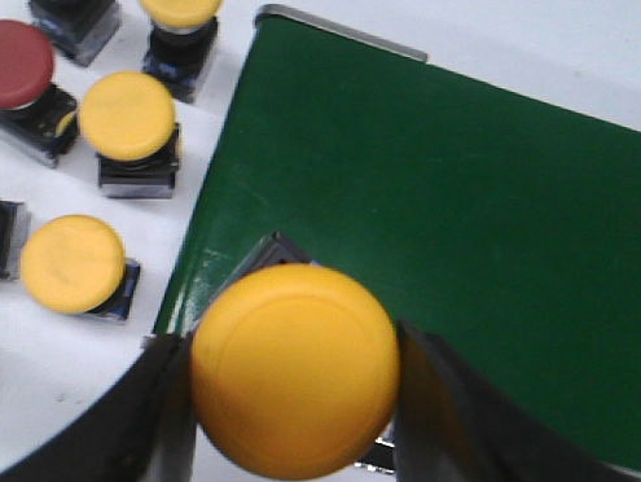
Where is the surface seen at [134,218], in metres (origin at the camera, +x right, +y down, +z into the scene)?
(-0.096, -0.012, 0.321)

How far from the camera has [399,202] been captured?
276mm

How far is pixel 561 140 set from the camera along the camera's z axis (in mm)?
296

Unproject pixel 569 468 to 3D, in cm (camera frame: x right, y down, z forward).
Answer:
(2.9, 2.6, 7.6)

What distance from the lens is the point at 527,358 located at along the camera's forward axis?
0.271m

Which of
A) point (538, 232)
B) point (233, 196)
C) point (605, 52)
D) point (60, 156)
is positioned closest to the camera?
point (233, 196)

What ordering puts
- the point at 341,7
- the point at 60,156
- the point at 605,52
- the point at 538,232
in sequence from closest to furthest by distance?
the point at 538,232 < the point at 60,156 < the point at 341,7 < the point at 605,52

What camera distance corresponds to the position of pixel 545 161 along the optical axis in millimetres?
293

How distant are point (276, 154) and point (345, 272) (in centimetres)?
5.8

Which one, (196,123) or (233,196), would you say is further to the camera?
(196,123)

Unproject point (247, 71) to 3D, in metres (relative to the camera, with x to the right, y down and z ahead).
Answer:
(-0.032, -0.075, 0.279)

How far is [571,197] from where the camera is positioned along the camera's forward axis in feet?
0.955

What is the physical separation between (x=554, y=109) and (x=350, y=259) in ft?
0.402

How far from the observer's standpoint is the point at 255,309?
0.375 ft

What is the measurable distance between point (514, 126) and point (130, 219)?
19.2 cm

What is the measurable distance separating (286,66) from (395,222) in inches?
3.29

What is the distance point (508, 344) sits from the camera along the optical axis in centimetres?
27.1

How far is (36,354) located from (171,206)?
0.096 meters

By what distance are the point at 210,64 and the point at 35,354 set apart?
17.3 centimetres

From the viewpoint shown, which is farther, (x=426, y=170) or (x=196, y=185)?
(x=196, y=185)

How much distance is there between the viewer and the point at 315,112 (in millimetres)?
277

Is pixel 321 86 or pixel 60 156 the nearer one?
pixel 321 86

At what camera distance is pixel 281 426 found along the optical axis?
0.115 meters
